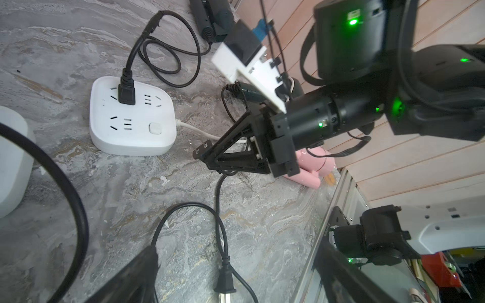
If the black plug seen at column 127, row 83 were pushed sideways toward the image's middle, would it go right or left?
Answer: right
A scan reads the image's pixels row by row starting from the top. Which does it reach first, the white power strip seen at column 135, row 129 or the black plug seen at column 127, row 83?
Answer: the black plug
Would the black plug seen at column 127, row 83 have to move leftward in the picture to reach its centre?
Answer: no
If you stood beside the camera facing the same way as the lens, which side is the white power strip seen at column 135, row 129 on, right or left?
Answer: left
